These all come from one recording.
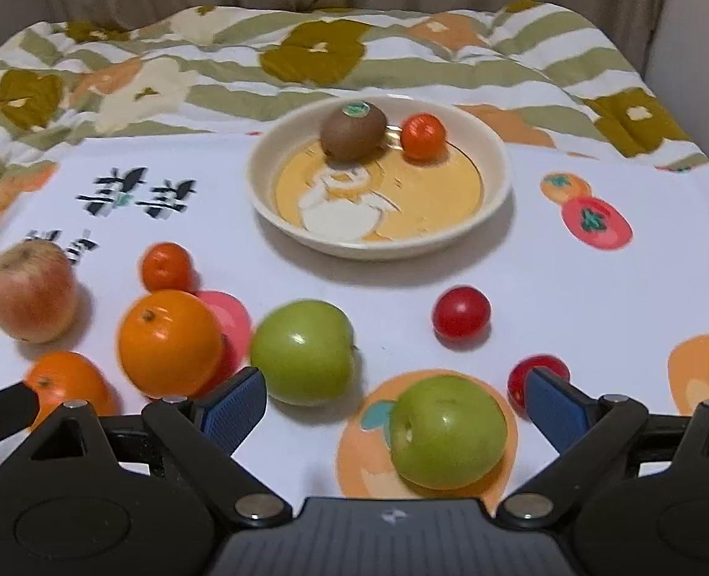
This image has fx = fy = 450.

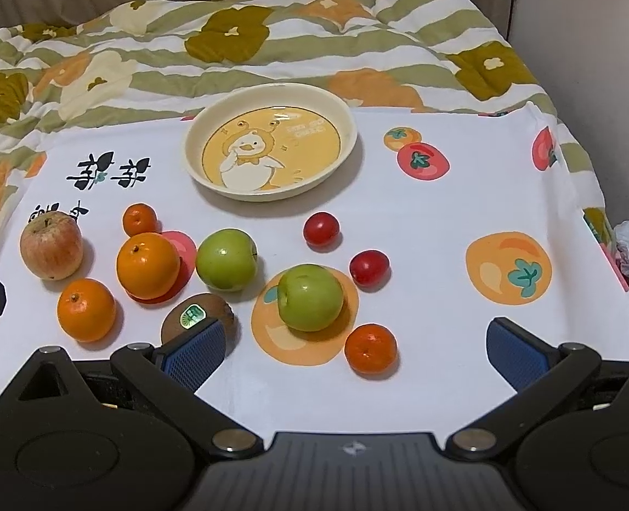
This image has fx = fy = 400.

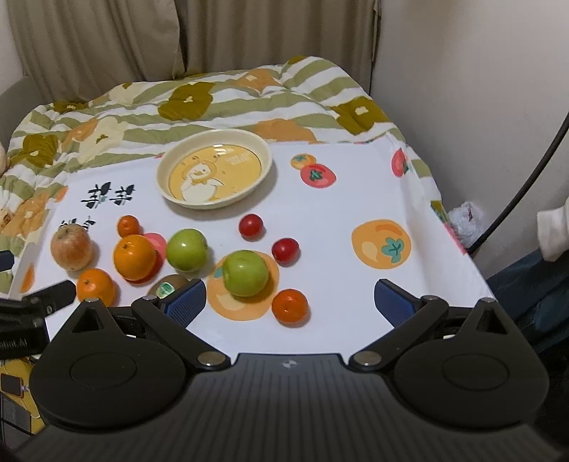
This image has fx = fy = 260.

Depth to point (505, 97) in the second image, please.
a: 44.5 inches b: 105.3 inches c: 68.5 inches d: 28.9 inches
d: 28.9 inches
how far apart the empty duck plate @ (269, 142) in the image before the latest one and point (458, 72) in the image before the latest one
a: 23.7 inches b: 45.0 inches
a: 23.7 inches
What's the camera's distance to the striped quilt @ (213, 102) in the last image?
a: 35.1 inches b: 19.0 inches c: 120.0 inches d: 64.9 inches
a: 35.1 inches
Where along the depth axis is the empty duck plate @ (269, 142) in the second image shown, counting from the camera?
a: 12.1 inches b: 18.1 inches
b: 18.1 inches
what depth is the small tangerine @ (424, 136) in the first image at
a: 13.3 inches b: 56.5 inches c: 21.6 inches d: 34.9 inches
a: 13.3 inches
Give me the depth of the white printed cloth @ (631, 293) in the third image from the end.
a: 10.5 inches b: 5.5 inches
a: 10.5 inches
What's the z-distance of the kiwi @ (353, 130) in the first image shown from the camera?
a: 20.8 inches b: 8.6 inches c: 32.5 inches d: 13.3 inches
d: 13.3 inches
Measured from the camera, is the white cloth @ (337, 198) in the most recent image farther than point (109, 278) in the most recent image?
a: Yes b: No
a: Yes
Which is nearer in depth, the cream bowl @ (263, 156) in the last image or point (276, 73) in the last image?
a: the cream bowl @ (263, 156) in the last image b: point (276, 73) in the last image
a: the cream bowl @ (263, 156) in the last image
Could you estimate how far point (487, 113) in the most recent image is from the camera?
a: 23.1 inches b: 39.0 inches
a: 23.1 inches
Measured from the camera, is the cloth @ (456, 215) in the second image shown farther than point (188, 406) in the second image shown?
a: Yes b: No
a: Yes
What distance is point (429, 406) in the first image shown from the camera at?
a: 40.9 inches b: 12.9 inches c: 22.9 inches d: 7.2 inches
d: 7.2 inches
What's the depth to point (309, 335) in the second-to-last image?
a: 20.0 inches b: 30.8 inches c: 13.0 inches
c: 13.0 inches
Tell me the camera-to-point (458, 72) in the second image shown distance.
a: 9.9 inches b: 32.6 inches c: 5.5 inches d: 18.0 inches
b: 32.6 inches
